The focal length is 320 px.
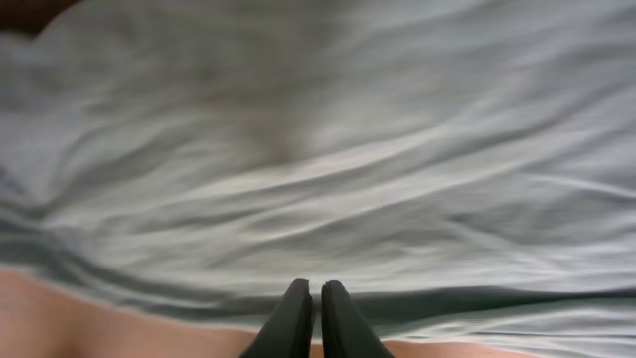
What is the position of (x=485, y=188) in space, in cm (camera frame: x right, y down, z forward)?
(5.7, 0.3, 10.7)

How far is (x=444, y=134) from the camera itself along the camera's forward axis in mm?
102

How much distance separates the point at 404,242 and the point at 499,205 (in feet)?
0.118

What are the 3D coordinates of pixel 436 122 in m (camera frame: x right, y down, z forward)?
(0.038, -0.017, 0.101)

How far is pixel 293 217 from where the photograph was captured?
134 millimetres

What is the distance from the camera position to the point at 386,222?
0.124 meters

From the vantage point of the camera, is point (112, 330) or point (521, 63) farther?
point (112, 330)

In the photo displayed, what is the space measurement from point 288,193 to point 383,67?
2.37 inches

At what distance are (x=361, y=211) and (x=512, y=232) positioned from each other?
5.3cm

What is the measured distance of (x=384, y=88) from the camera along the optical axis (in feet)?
0.326

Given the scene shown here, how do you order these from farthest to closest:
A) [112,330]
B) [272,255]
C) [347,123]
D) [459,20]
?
1. [112,330]
2. [272,255]
3. [347,123]
4. [459,20]

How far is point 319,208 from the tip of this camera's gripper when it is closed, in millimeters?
41

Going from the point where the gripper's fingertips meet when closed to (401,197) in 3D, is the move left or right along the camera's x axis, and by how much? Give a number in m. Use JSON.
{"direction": "right", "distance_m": 0.032}

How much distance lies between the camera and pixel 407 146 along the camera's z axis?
0.107 meters

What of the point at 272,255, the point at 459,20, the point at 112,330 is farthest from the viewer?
the point at 112,330

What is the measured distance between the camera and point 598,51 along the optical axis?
3.19 inches

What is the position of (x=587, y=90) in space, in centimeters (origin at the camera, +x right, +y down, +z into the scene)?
(7.3, -2.3, 8.6)

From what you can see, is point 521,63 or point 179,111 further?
point 179,111

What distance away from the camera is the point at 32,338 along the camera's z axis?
0.310 meters

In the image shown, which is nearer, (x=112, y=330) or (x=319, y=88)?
(x=319, y=88)

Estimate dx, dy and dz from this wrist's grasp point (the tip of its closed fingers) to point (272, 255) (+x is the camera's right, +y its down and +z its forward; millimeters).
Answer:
(-19, 0, 52)

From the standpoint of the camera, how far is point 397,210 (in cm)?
12.0

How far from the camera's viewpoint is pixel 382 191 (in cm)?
11.8

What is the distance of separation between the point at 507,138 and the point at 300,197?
0.074m

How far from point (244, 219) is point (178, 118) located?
4.9 cm

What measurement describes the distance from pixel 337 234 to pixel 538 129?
0.256 ft

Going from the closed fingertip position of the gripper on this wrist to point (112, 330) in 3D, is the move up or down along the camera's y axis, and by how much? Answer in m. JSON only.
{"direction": "down", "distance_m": 0.084}
